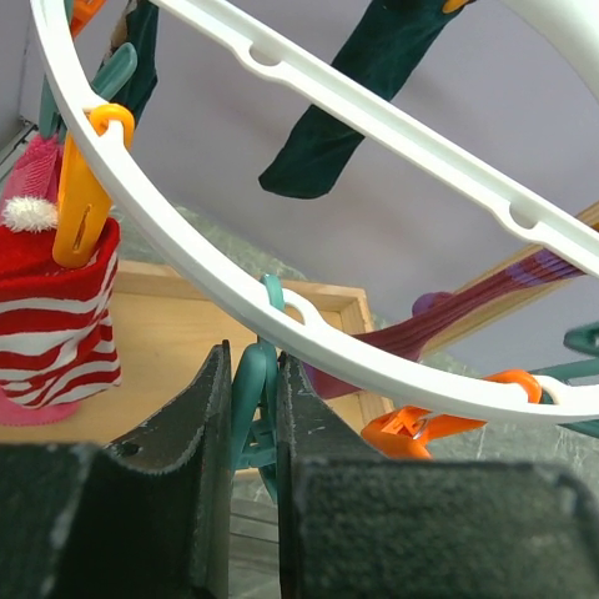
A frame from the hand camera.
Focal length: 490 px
**Along the gripper's forward direction, how far do the fingertips have left to the orange clip at <85, 202>? Answer in metres. Leave out the unit.**
0.037

**Is the gripper to the left of the red-and-white striped sock in the image?**
No.

**How far forward until the jaws are level with the red-and-white striped sock? Answer in metres. Leave out the unit.**
0.031

**am I lined up on the orange clip at <85, 202> to within 0.028 m**
No.

**How far is the teal clip at <248, 442> laterally from where the fingertips are? Answer in metres. Leave out the unit. Positive means right.**
-0.003

